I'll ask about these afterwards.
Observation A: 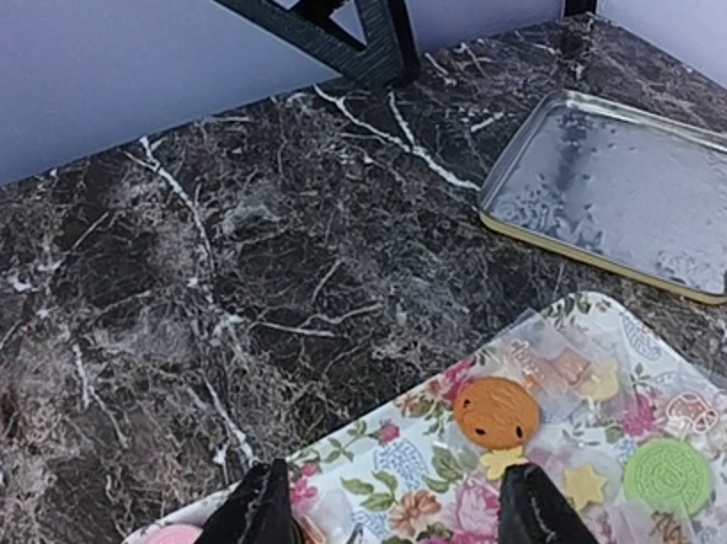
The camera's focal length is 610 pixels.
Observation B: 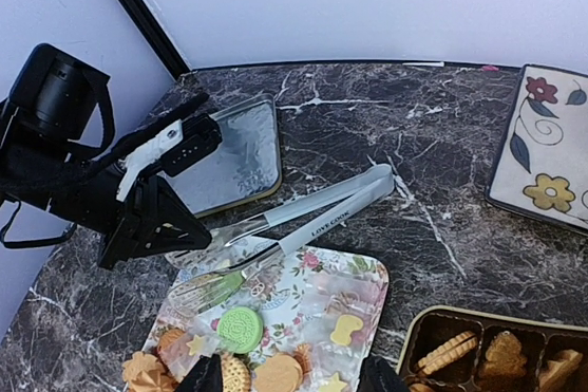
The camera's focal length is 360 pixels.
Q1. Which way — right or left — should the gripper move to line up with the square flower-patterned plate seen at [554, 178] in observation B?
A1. right

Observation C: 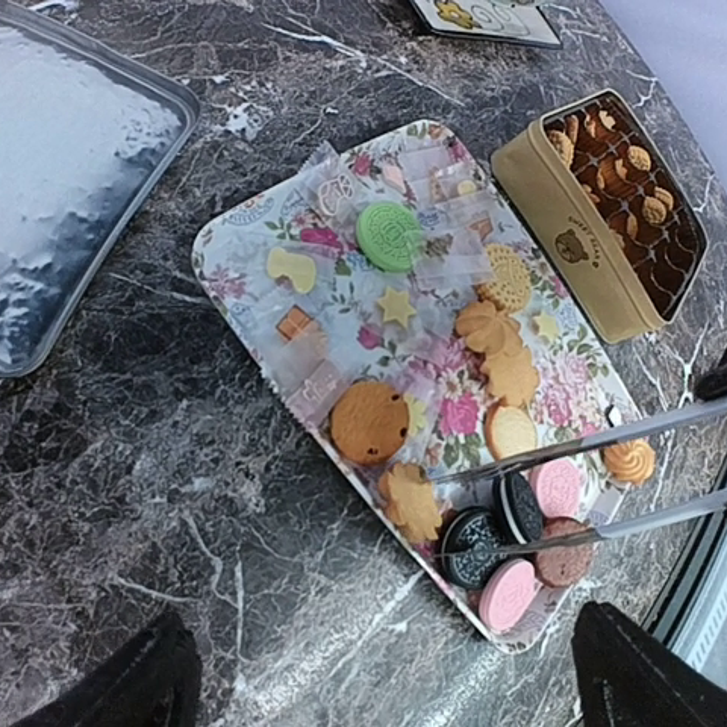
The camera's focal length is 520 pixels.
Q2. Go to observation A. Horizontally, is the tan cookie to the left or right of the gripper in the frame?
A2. right

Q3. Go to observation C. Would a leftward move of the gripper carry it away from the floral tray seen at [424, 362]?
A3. Yes

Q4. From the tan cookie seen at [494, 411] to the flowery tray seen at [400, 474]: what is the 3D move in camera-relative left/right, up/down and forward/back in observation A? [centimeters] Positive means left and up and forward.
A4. [4.6, -2.5, -1.6]

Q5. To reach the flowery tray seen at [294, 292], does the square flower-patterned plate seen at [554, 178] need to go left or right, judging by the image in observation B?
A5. left

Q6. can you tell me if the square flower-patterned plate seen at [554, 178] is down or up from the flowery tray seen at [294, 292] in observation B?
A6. up

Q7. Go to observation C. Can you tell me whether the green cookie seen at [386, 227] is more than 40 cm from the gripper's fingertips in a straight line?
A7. No

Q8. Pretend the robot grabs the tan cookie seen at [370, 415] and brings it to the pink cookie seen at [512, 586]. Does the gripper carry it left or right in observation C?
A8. right

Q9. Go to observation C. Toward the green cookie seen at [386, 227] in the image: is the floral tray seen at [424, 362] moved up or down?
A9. up

